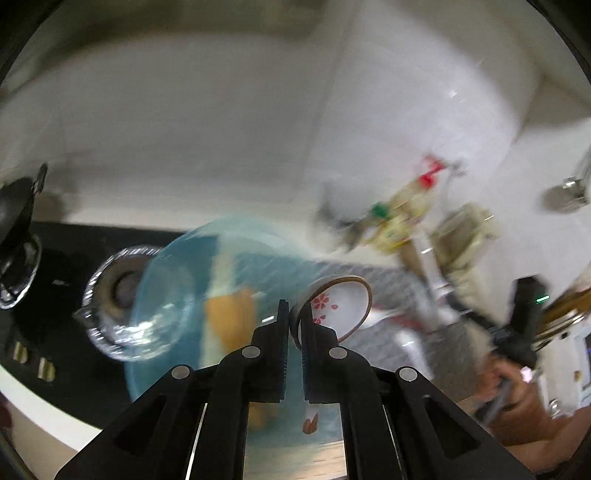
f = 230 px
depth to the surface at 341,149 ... 17.3 inches
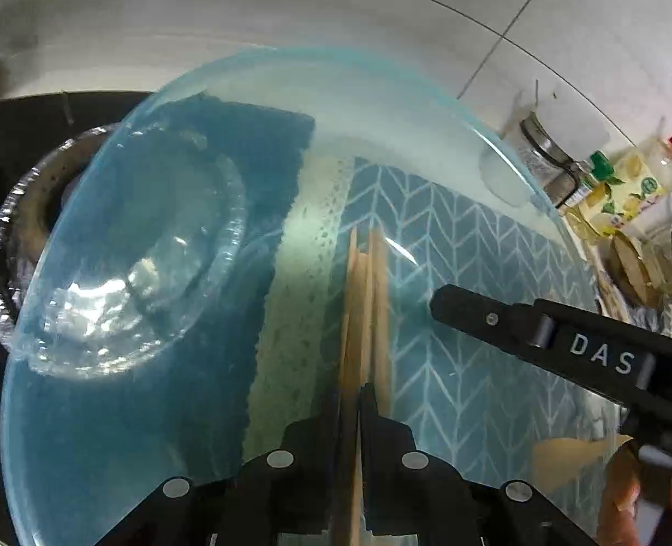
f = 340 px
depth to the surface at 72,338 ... 6.1 inches
